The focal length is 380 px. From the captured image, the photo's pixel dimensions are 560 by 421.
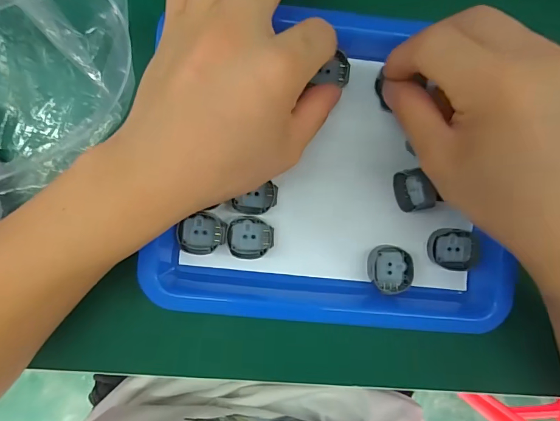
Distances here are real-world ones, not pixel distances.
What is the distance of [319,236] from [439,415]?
1031 mm

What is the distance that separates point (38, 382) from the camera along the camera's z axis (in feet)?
3.263

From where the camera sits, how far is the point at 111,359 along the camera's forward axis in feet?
0.890

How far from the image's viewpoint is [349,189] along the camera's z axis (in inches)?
9.39

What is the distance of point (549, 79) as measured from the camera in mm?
146

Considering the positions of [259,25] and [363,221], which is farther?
[363,221]

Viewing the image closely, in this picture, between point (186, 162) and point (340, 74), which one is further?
point (340, 74)

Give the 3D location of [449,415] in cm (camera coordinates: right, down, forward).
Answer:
(45.2, 54.7, 102.6)

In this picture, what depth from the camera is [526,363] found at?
24.0 cm

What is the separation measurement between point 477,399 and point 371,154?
0.861 m

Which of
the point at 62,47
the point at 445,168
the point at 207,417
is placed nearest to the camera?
the point at 445,168

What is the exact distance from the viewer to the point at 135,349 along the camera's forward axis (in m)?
0.283

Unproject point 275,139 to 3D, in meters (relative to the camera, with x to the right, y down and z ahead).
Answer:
(-0.002, -0.032, 0.168)

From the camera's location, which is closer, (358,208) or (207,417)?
(358,208)

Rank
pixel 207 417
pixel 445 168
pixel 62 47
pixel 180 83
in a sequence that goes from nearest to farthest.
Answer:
pixel 180 83 < pixel 445 168 < pixel 62 47 < pixel 207 417

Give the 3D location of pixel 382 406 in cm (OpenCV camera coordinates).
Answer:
(9.7, 18.3, 36.0)

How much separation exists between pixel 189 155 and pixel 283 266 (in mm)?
108

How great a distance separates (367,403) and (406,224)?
0.678ft

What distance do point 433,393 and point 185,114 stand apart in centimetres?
112.1

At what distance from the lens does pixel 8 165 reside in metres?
0.223

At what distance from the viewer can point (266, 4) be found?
0.516ft

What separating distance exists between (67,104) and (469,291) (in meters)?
0.274

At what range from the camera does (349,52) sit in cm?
23.5
